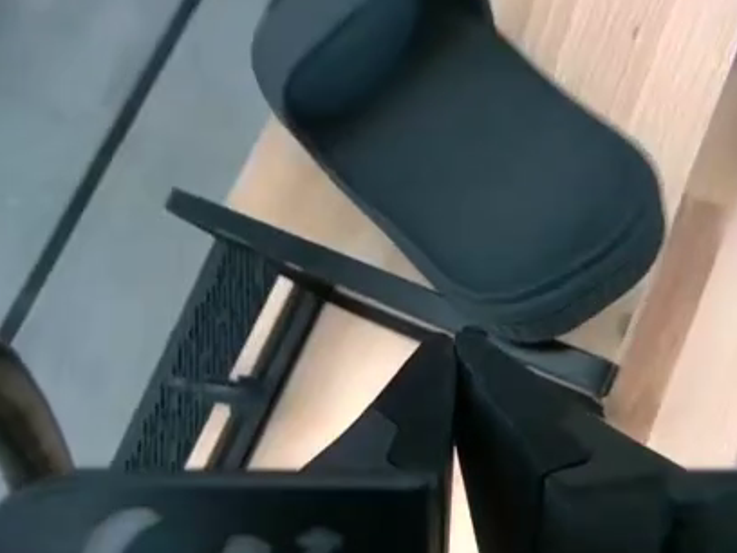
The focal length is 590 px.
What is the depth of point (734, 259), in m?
0.348
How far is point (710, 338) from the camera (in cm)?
33.9
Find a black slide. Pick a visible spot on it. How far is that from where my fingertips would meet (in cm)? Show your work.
Where the fingertips would meet: at (455, 358), depth: about 11.0 cm
Black slide: at (503, 187), depth: about 19.9 cm
Ahead = object depth - fingertip depth = 19.9 - 11.0 = 8.9 cm
Right of the fingertips: about 2.4 cm
Down from the fingertips: about -4.3 cm
Straight-line distance = sqrt(ahead^2 + right^2 + down^2) = sqrt(8.9^2 + 2.4^2 + (-4.3)^2) = 10.2 cm
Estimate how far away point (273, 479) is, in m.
0.035
